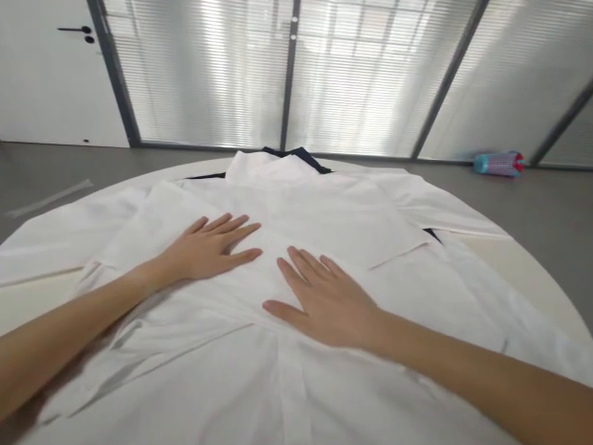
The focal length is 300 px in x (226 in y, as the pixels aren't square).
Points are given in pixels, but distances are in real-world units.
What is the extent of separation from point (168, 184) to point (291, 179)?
0.784ft

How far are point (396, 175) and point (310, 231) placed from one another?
0.30 m

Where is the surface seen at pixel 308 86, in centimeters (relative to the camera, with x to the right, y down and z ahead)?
(17.5, -262.9, 403.1)

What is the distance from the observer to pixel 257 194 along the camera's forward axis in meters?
0.59

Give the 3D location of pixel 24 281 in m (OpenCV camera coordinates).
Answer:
(-0.331, 0.089, 0.413)

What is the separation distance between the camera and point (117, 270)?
437 mm

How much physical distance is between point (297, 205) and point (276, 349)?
0.976ft

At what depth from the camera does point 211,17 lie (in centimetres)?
271.2

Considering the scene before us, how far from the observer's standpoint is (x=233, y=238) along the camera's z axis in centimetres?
48.6

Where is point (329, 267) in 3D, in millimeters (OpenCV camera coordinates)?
(47, 78, 443)

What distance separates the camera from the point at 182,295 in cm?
41.1

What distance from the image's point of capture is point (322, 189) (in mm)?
608

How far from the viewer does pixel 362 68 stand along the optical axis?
526.5 cm

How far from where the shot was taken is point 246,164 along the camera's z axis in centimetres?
62.2

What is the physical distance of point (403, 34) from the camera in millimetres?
4784
